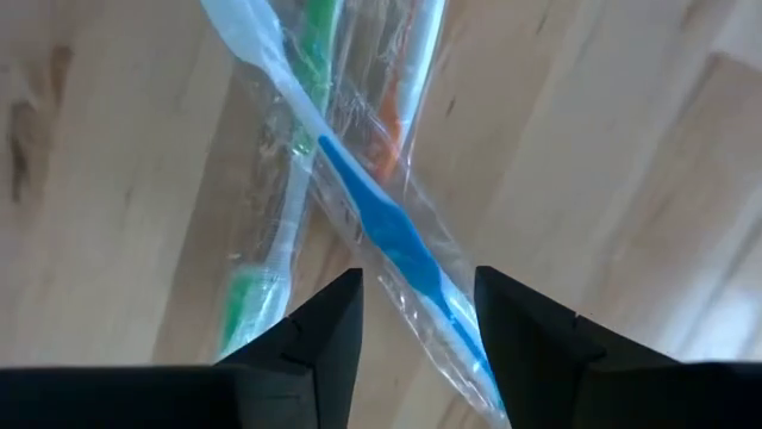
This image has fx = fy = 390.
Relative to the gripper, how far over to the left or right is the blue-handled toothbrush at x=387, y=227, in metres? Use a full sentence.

To be in line with the blue-handled toothbrush at x=387, y=227, the fingertips should slide 0.011 metres to the left.

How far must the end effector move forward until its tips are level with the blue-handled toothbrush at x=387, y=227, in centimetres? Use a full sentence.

The along-axis distance from the fingertips to the blue-handled toothbrush at x=387, y=227 works out to 1.2 centimetres.

